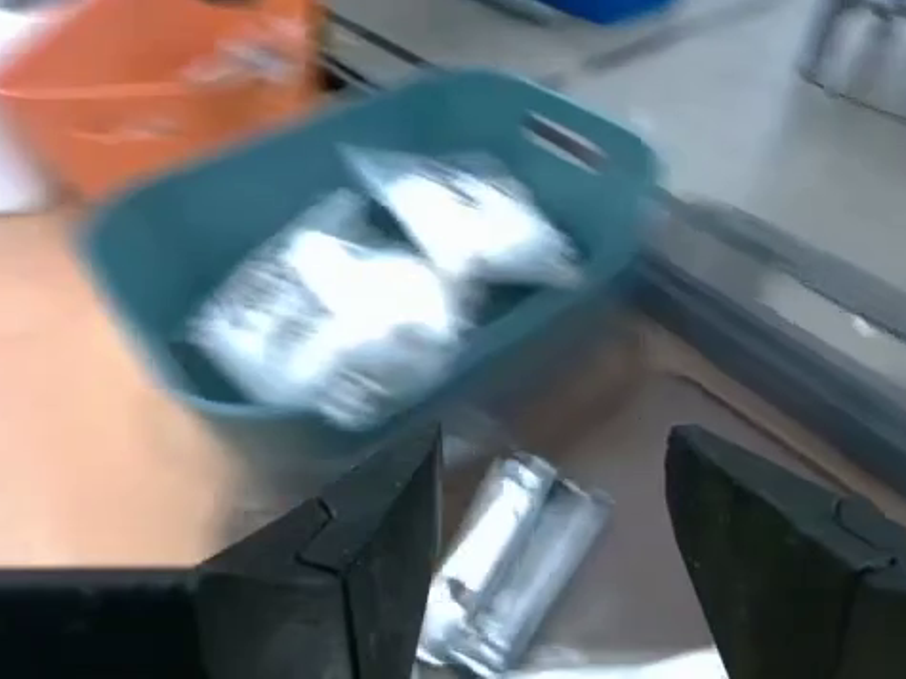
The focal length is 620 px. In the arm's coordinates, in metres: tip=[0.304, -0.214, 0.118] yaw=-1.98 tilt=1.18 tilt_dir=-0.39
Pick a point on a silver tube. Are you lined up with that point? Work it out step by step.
Silver tube: pixel (508, 542)
Spot straight below the gripper: (542, 676)
Offset right in the picture ~ -0.010 m
Offset up in the picture ~ 0.039 m
Picture right, in the arm's axes = (cos(yaw), sin(yaw)) = (cos(-1.98), sin(-1.98)) = (-0.398, -0.917)
Picture up, in the arm's axes = (-sin(yaw), cos(yaw)) = (0.917, -0.398)
Move = offset right * picture right + offset up * picture up = -0.010 * (-0.398, -0.917) + 0.039 * (0.917, -0.398) = (0.040, -0.006) m
New position = tip + move = (0.304, -0.214) + (0.040, -0.006) = (0.344, -0.220) m
Length of the move = sqrt(0.040**2 + (-0.006)**2) = 0.040 m
Lined up (within 0.02 m)? 0.040 >= 0.02, so no
